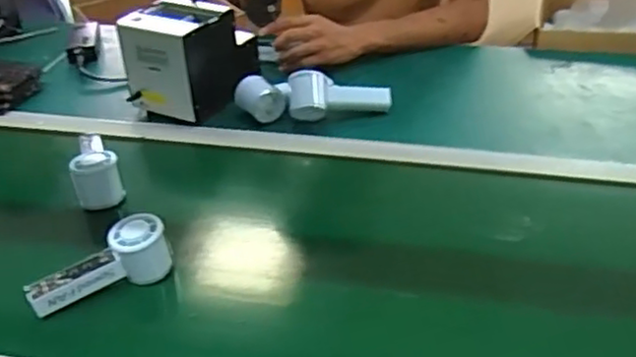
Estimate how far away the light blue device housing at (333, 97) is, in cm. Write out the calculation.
Edges: (287, 95), (391, 95)
Physical span ~ 15.1 cm
Span in pixels = 391 - 287 = 104 px
Focal length ~ 680 px
Distance = focal length * physical span / span in pixels = 680 * 15.1 / 104 = 98.7 cm
